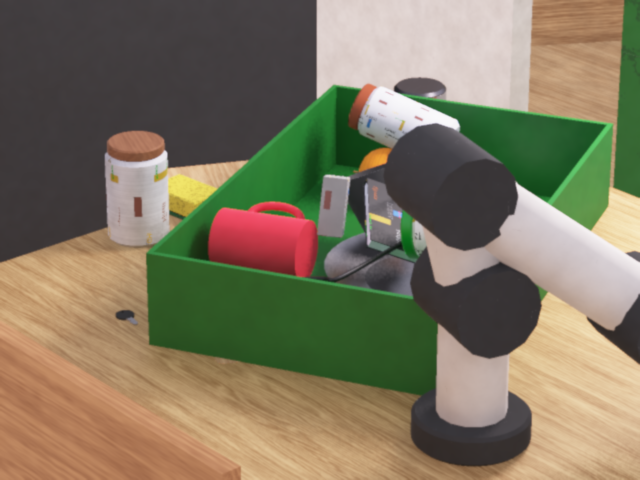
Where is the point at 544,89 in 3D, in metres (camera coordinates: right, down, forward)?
(0.608, -0.408, 6.135)

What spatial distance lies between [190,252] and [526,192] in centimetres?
54.5

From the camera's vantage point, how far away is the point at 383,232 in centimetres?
273.6

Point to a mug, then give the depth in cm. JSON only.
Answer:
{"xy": [264, 240], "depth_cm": 271.9}

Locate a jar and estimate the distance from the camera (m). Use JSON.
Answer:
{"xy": [137, 189], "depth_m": 2.900}

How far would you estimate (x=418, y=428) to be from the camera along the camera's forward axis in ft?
8.033

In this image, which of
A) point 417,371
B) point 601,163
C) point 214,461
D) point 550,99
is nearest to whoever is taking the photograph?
point 214,461

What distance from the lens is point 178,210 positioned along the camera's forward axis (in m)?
3.019

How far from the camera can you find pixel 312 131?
3.079 meters

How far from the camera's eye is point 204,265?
2.617m

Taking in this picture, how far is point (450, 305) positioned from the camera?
7.753ft

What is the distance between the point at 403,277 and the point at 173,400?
0.411 m

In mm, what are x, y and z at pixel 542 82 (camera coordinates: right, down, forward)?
(608, -430, 6184)

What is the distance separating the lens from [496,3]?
488.0cm

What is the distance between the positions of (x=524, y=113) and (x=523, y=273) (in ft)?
2.352

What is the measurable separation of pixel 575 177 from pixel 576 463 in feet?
1.750

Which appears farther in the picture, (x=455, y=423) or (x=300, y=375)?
(x=300, y=375)

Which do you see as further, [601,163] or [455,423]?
[601,163]

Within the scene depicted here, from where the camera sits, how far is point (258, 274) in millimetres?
2594
